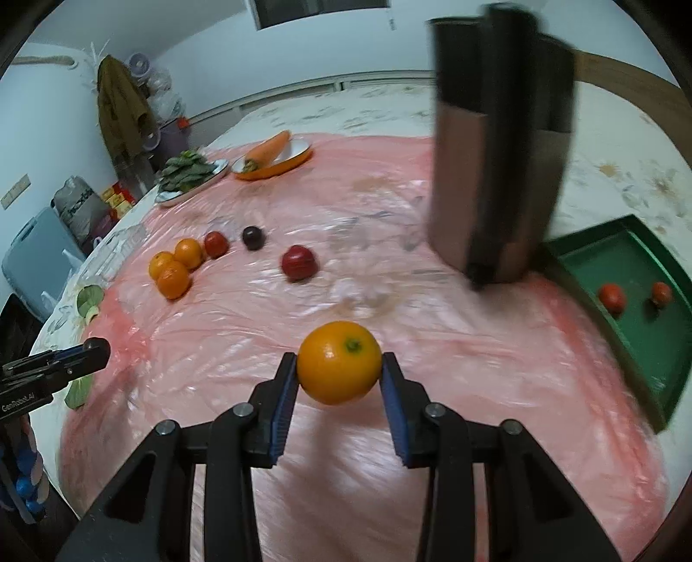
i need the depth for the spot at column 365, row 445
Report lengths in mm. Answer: 133
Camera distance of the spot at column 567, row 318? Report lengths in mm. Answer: 166
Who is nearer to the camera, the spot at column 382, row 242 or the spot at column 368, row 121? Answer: spot at column 382, row 242
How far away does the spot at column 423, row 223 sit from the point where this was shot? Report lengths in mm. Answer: 297
